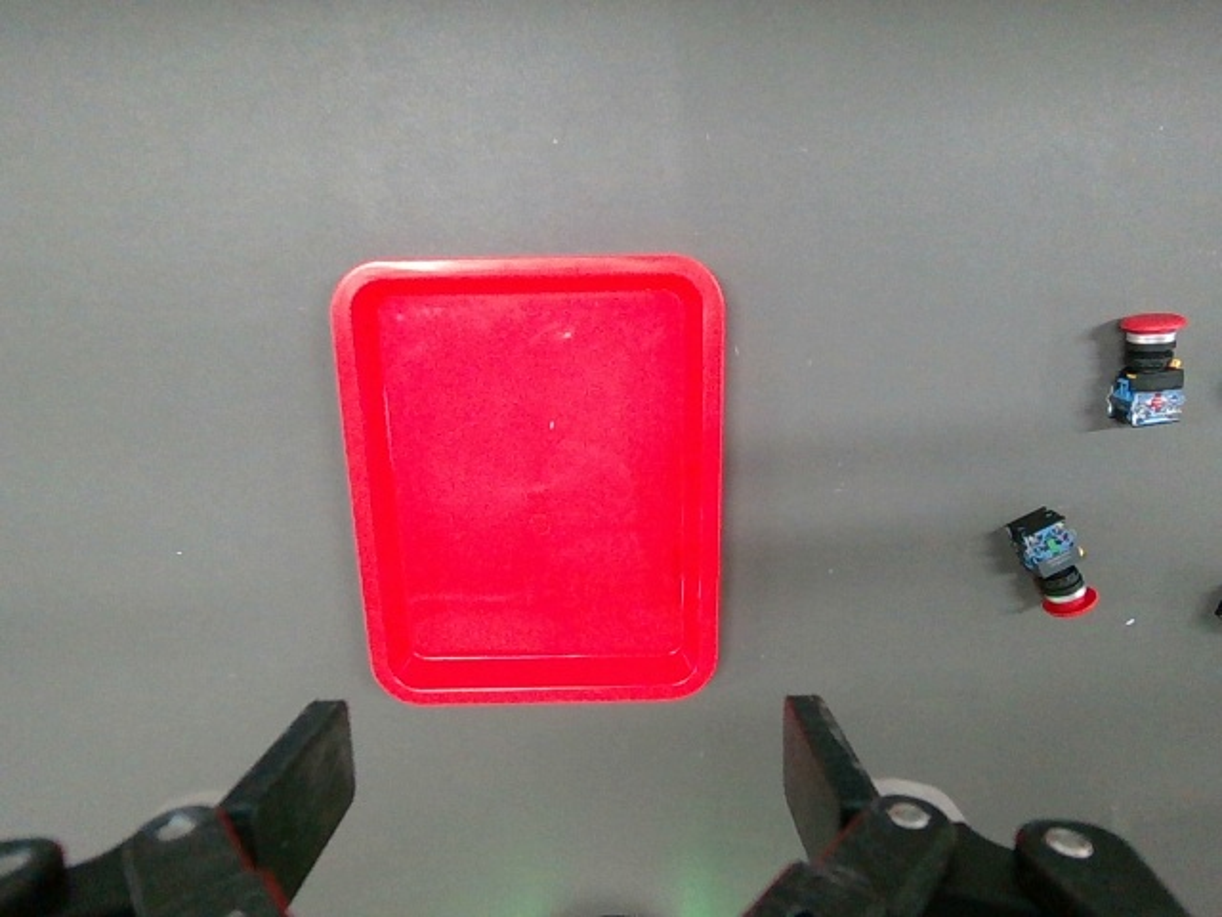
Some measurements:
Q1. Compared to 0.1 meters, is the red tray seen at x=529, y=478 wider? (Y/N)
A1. Y.

